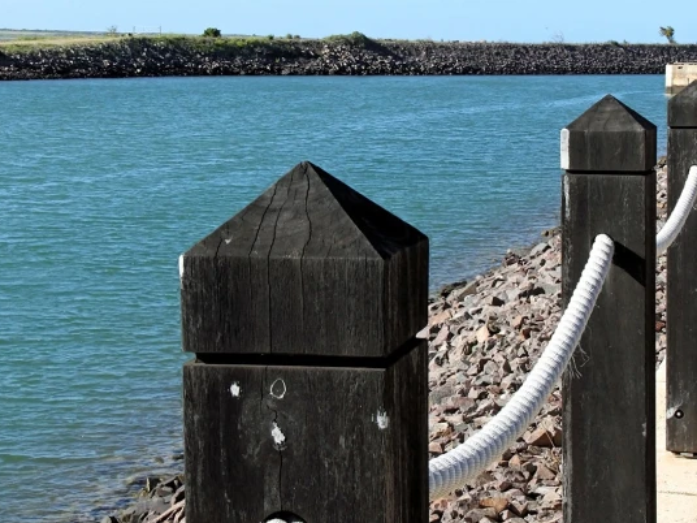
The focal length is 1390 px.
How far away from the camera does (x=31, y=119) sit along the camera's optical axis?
67.6 metres

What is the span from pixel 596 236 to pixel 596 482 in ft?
2.19

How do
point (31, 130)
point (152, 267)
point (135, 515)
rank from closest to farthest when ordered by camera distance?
point (135, 515) → point (152, 267) → point (31, 130)

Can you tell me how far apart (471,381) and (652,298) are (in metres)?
6.32

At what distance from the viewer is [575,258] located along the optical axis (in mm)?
3812

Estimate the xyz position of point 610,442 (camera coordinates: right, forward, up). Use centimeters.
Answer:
(71, 381, -49)

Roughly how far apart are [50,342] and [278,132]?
137 feet

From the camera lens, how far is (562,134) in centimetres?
371

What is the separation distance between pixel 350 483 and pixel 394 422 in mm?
103

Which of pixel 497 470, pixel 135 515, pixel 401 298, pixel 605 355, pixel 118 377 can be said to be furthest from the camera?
pixel 118 377

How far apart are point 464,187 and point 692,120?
92.5 feet

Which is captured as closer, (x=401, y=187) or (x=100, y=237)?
(x=100, y=237)

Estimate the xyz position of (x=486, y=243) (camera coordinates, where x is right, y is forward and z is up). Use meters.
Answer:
(2.35, 23.69, 0.30)

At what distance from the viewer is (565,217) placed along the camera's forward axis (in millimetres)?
3827

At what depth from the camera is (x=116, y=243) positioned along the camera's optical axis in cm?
2509

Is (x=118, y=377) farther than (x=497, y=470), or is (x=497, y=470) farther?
(x=118, y=377)

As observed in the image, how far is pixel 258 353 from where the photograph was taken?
1846mm

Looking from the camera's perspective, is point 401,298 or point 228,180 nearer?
point 401,298

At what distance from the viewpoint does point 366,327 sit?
5.84ft

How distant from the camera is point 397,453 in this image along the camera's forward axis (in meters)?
1.86

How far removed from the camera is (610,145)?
3713 mm

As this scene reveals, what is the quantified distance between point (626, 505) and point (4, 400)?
10587 millimetres

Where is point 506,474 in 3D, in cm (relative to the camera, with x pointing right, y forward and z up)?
(76, 674, -103)
